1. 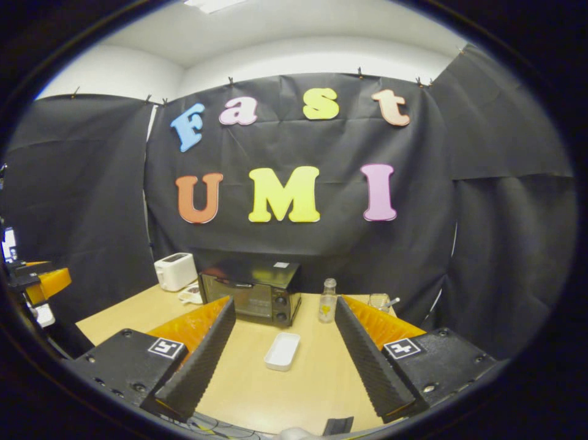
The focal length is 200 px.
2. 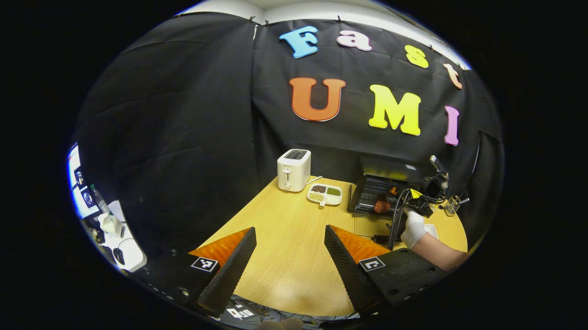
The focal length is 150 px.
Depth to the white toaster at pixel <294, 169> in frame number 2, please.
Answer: 59.1 centimetres
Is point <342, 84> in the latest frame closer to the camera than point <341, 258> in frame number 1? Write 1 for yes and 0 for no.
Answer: 1
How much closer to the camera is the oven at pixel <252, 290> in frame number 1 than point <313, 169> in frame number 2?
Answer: 27.5 centimetres
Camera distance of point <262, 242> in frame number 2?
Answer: 38.0 centimetres
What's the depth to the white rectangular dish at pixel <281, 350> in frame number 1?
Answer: 44.1 centimetres
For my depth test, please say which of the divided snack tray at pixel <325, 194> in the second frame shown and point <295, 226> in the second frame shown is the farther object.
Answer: the divided snack tray at pixel <325, 194> in the second frame shown
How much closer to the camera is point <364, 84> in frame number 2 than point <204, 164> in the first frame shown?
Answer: 37.8 centimetres
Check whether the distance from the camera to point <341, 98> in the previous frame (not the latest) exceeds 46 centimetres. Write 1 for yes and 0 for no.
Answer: 1
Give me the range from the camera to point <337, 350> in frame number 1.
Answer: 44.6 centimetres
